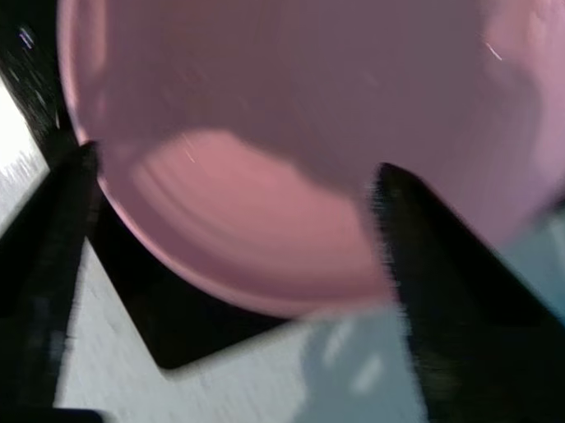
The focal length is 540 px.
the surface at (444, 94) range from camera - 223 millimetres
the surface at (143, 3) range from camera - 177 millimetres
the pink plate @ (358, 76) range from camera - 210 millimetres
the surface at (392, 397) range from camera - 320 millimetres
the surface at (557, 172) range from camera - 232 millimetres
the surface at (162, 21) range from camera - 182 millimetres
